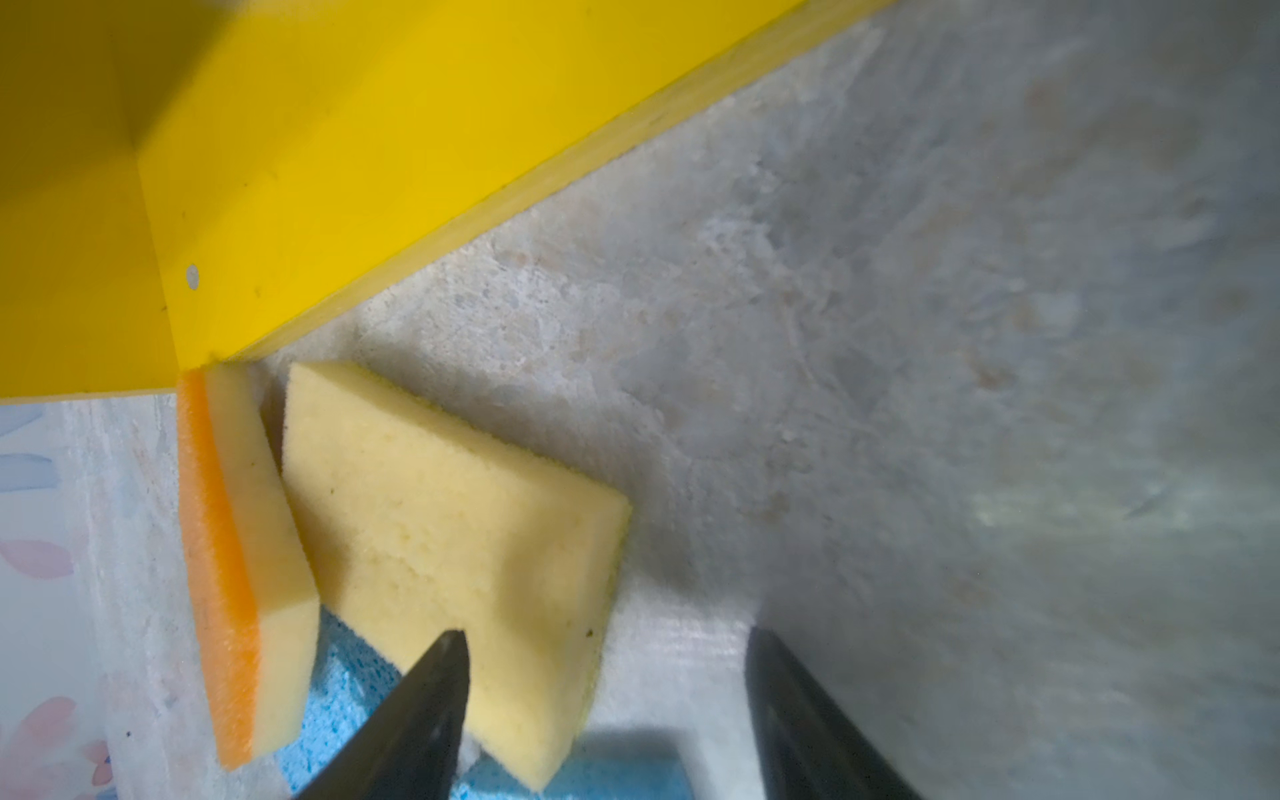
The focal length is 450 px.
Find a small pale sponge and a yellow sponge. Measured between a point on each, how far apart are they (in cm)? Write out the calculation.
Small pale sponge: at (255, 601), depth ~ 11.8 cm
Yellow sponge: at (451, 531), depth ~ 11.4 cm
Difference across the image ~ 5.6 cm
Depth difference = 11.8 - 11.4 = 0.4 cm
Straight-line distance = sqrt(difference across the image**2 + depth difference**2) = sqrt(5.6**2 + 0.4**2) = 5.6 cm
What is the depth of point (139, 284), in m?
0.191
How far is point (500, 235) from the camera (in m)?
0.122
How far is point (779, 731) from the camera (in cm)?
7.7
